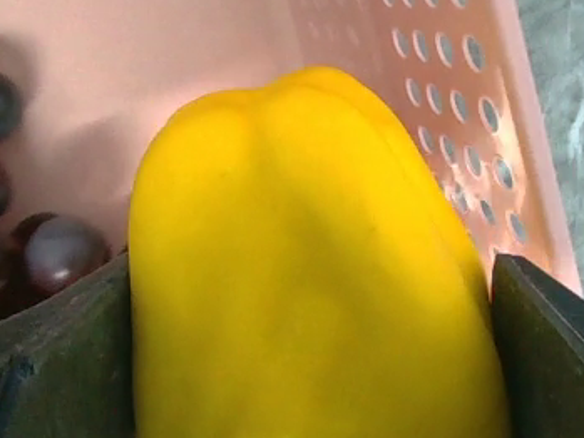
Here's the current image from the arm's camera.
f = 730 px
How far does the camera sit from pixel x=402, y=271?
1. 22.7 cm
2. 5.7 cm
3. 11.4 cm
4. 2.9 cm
3
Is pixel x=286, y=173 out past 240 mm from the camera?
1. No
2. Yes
1
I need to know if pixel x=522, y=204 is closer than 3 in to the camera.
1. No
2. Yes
1
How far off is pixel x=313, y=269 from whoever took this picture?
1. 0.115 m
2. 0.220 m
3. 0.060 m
1
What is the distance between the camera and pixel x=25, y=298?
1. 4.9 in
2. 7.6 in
2
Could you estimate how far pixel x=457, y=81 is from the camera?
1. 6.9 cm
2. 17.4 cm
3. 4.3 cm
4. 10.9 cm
2
